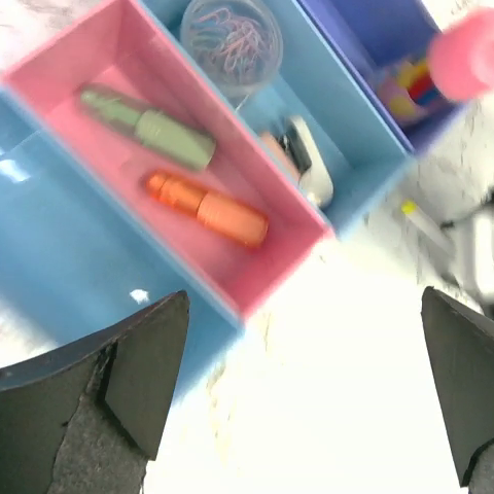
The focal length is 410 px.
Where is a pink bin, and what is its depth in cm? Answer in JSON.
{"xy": [115, 48], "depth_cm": 24.1}
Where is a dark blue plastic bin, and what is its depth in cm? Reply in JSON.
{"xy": [372, 33], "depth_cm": 30.4}
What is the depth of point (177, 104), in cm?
26.9
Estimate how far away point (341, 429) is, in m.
0.336
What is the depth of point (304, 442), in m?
0.324
